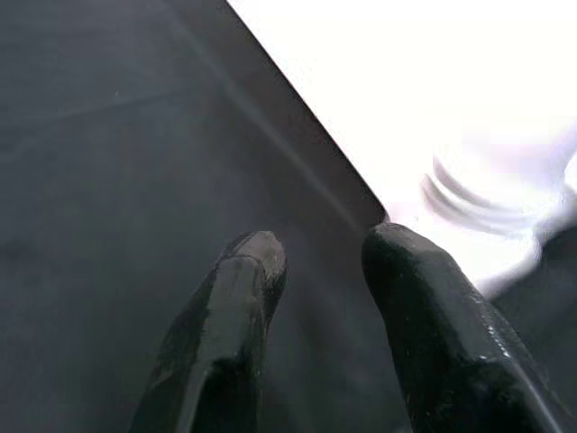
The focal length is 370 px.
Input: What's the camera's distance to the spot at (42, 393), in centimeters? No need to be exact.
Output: Approx. 12 cm
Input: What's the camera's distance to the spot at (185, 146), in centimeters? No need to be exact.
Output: Approx. 21 cm
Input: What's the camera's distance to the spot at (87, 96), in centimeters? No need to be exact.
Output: Approx. 23 cm
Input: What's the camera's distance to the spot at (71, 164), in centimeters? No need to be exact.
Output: Approx. 19 cm
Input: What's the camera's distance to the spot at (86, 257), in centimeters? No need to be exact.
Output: Approx. 16 cm
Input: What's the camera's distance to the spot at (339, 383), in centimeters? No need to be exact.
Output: Approx. 12 cm
